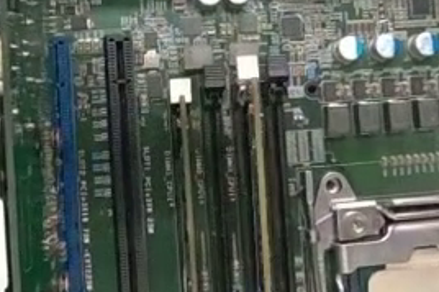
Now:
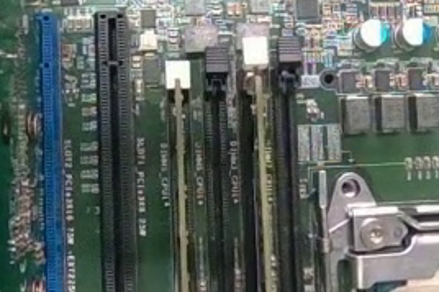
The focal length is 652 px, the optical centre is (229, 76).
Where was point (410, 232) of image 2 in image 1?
[387, 222]
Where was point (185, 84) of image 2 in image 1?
[188, 98]
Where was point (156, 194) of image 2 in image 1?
[162, 196]
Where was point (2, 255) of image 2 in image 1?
[39, 253]
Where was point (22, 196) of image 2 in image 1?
[50, 201]
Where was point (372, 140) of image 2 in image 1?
[352, 142]
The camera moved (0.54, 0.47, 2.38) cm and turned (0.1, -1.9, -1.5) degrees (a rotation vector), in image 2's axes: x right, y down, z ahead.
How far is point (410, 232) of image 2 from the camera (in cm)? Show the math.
Match in image 1: (387, 222)
Lens distortion: small
With the camera's turn undone = (387, 222) rotated by (-0.1, 1.9, 1.5) degrees = (406, 229)
Shift in x = 406 - 410 = -4 px, too small to triangulate
Estimated depth ≈ 18.8 cm
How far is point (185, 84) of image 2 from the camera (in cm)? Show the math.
Match in image 1: (188, 98)
Lens distortion: small
With the camera's turn undone = (188, 98) rotated by (-0.1, 1.9, 1.5) degrees = (209, 98)
Shift in x = 209 - 185 = 24 px
Pixels from centre = 209 - 229 = -20 px
Depth = (focal length · move right - pixels from centre · move ahead) / shift = (652 · 0.54 - (-20) · 2.38) / 24 = (352.08 - (-47.6)) / 24 = 399.68 / 24 = 16.7 cm
